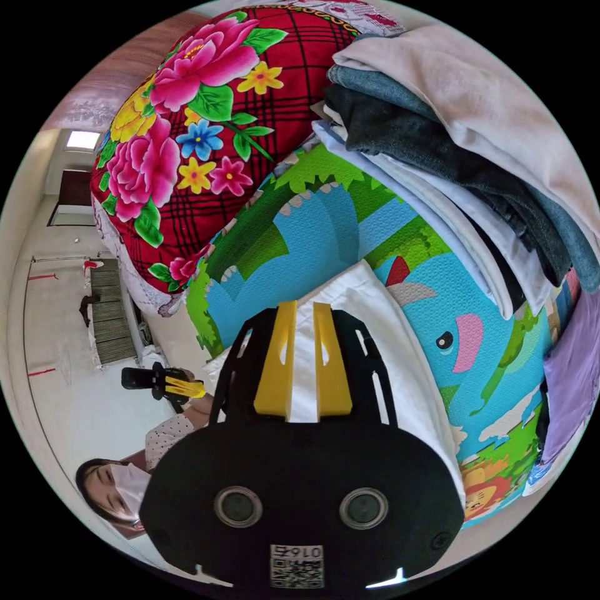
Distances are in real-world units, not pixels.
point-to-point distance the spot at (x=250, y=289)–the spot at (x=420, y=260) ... 0.351 m
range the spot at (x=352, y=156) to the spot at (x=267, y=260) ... 0.275 m
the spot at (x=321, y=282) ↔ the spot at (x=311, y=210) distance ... 0.143 m
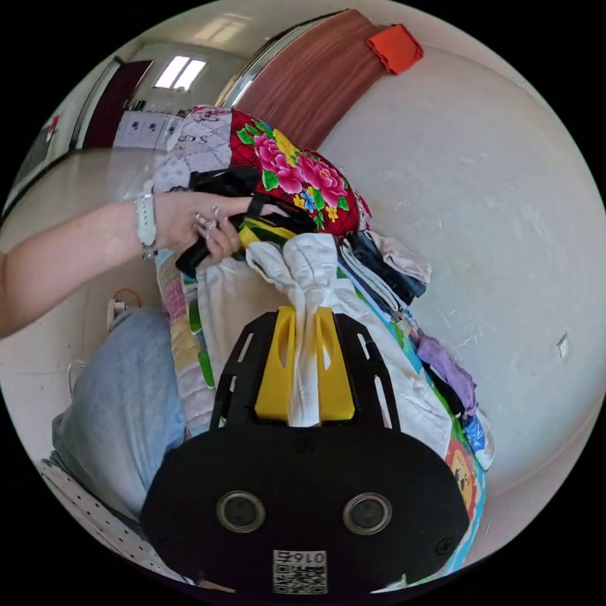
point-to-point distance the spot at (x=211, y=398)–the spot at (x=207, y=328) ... 0.103 m
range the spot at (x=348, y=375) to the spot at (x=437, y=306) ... 1.237 m
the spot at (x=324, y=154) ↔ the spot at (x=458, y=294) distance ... 1.596 m
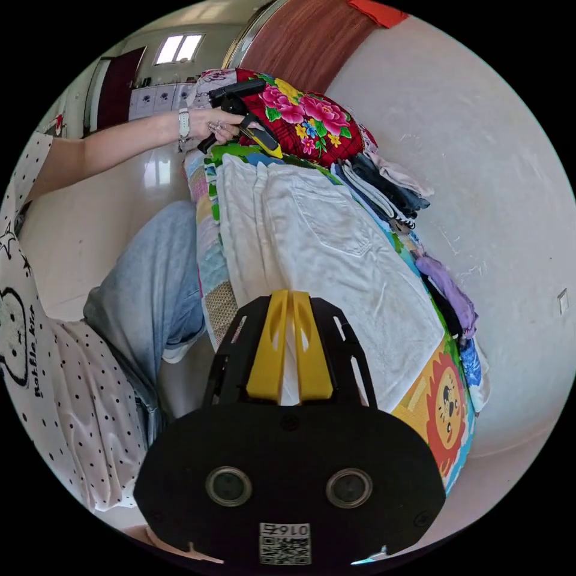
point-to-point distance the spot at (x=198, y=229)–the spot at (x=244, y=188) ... 0.151 m
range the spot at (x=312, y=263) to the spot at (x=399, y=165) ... 1.112 m
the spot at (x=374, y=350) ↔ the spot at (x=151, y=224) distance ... 0.614 m
